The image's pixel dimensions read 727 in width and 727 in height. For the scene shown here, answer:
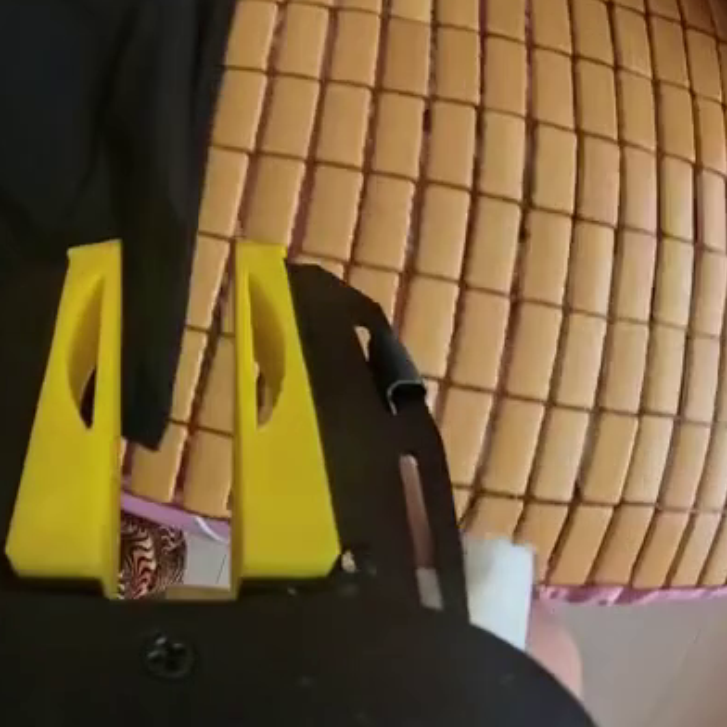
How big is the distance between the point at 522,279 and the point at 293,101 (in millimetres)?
130

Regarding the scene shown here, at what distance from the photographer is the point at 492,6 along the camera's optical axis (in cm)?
22.7

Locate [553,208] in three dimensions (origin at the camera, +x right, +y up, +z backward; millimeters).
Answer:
(91, 65, -235)

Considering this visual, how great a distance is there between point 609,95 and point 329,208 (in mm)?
158

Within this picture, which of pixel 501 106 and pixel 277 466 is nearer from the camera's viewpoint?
pixel 277 466

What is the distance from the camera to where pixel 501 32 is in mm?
228

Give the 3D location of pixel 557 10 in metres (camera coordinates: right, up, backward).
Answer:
(0.115, 0.170, -0.232)

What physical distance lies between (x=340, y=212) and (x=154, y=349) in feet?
0.33

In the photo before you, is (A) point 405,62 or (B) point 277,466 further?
(A) point 405,62

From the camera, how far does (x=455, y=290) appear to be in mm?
231

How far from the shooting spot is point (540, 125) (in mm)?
233

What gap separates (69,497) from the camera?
0.202 feet

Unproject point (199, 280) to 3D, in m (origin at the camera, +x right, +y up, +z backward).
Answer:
(-0.070, 0.035, -0.217)

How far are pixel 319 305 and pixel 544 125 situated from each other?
0.19 metres

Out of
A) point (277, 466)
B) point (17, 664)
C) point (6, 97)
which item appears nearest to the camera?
point (17, 664)

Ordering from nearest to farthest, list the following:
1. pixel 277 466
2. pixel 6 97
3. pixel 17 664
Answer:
pixel 17 664 → pixel 277 466 → pixel 6 97

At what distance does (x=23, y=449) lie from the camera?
0.207 feet

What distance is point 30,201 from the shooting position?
19.7 centimetres

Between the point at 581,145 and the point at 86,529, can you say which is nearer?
the point at 86,529

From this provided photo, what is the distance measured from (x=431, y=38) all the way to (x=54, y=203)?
7.88 inches

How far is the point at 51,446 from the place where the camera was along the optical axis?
65 mm

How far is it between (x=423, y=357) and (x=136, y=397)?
125 mm

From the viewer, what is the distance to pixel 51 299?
8.3 cm
